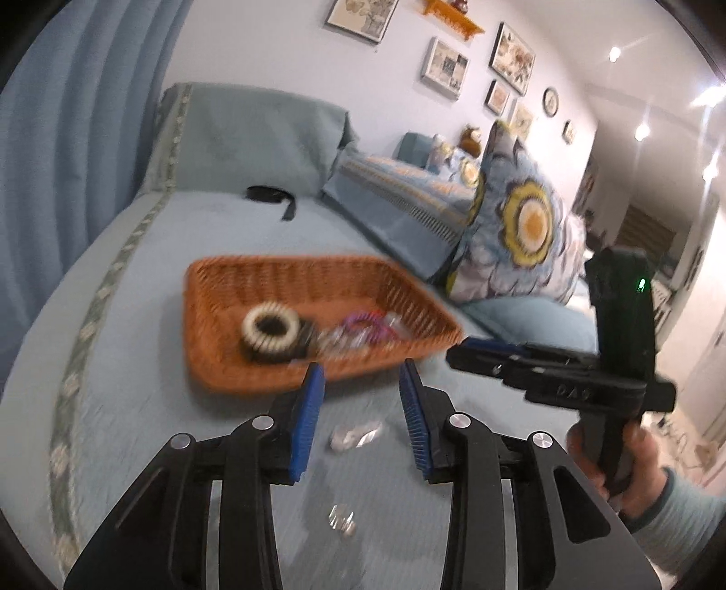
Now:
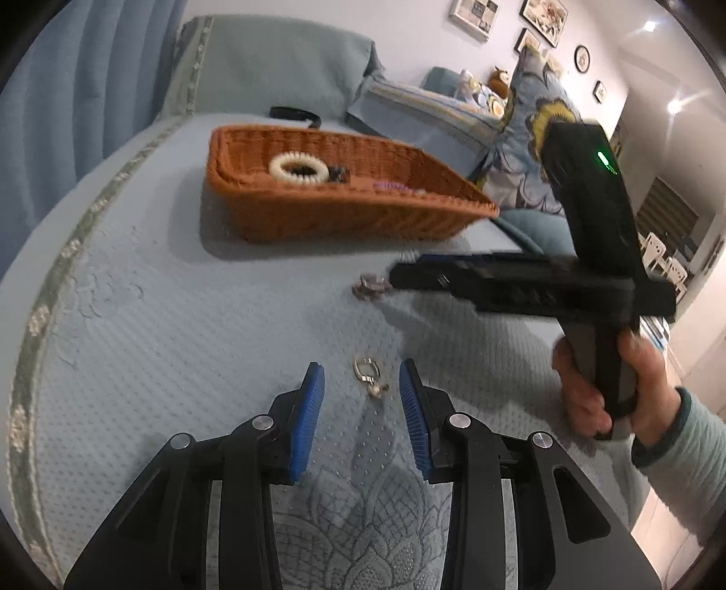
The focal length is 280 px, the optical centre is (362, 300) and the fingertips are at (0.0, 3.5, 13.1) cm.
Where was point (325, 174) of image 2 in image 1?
[296, 331]
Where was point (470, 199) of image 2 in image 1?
[436, 327]
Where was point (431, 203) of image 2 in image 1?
[393, 359]
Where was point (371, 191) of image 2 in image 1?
[338, 355]
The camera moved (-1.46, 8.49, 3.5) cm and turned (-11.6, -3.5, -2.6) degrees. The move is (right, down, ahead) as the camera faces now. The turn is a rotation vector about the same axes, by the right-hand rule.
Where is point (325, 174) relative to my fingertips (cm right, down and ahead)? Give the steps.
Same point in image 1: (296, 331)
Lens distortion: too large to triangulate
Depth by eye ≈ 22.3 cm
Right of the camera ≈ -3.2 cm
Down from the camera ≈ -10.9 cm
From the fingertips = (right, down, depth) - fingertips = (-3.2, -10.9, 22.3) - (0.0, 3.5, 13.1) = (-3.2, -14.4, 9.2) cm
Between the fingers? no
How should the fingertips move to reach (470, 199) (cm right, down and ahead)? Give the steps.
Same point in image 1: (436, 327)
Lens distortion: too large to triangulate
Depth by eye ≈ 30.4 cm
Right of the camera ≈ 13.0 cm
Down from the camera ≈ -12.1 cm
From the fingertips = (right, down, depth) - fingertips = (13.0, -12.1, 30.4) - (0.0, 3.5, 13.1) = (13.0, -15.6, 17.3) cm
Between the fingers? no
